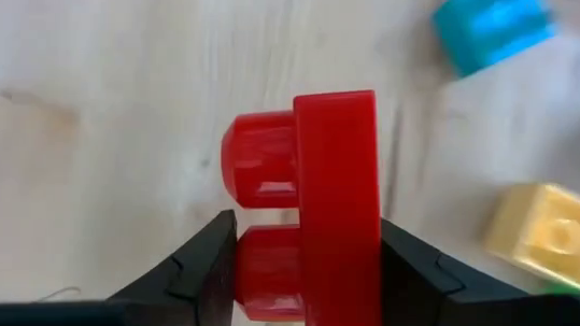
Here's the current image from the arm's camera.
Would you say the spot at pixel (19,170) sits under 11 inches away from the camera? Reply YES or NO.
YES
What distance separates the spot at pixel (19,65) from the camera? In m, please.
0.136 metres
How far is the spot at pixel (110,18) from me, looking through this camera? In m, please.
0.142 metres
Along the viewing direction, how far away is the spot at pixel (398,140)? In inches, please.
6.1 inches
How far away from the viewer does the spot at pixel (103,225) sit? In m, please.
0.136 metres
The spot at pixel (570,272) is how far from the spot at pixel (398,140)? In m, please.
0.081 metres
